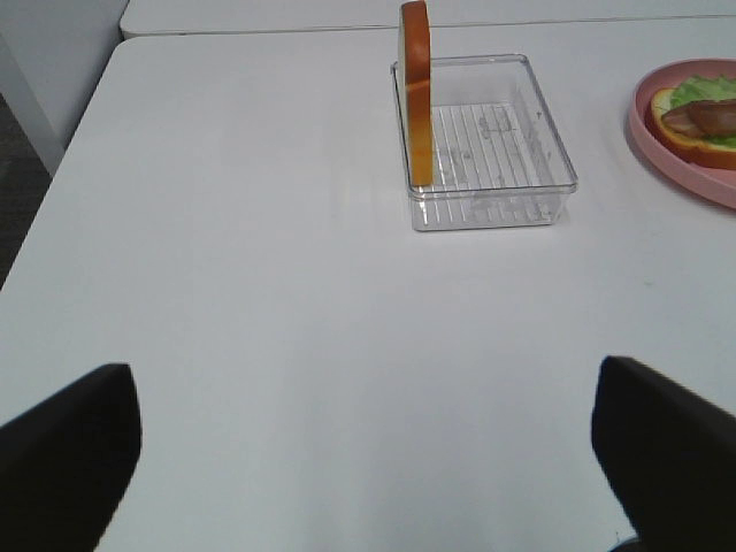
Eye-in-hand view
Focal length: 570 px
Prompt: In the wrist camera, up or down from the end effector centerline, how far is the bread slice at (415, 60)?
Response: 5.4 cm up

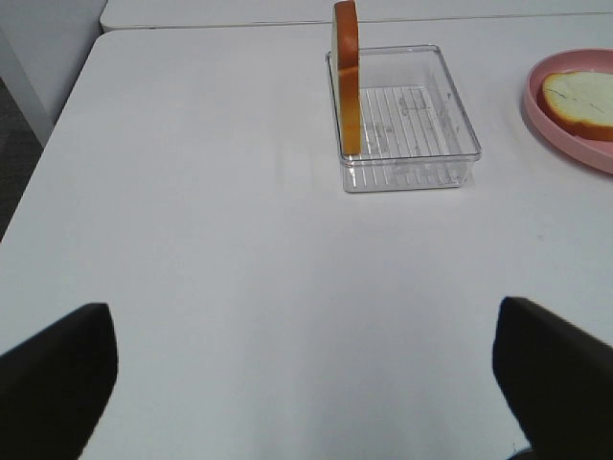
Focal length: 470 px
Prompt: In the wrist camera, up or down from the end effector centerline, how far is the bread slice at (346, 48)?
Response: 5.6 cm up

